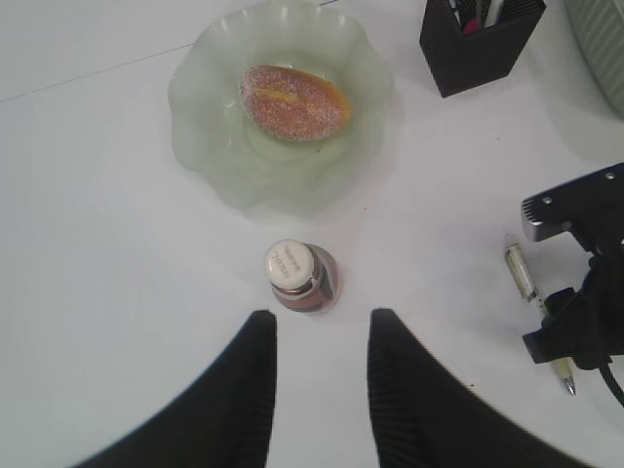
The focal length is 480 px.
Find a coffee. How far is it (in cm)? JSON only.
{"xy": [301, 278], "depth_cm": 31.0}
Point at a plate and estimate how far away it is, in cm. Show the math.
Pixel: (195, 126)
Edges: (212, 187), (355, 19)
Span in the image = sqrt((355 - 212)**2 + (187 - 19)**2) = 221 px
Actual span ~ 21.6 cm
Distance = focal length * actual span / span in the image = 480 * 21.6 / 221 = 46.9 cm
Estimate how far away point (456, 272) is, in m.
0.457
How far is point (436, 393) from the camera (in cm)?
8.1
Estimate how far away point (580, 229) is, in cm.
28.5
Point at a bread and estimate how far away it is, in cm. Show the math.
Pixel: (295, 101)
Edges: (242, 96), (349, 114)
Span in the image = sqrt((349 - 242)**2 + (114 - 96)**2) = 109 px
Actual span ~ 10.7 cm
Distance = focal length * actual span / span in the image = 480 * 10.7 / 109 = 47.1 cm
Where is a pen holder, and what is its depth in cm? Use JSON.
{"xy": [478, 54], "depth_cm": 43.0}
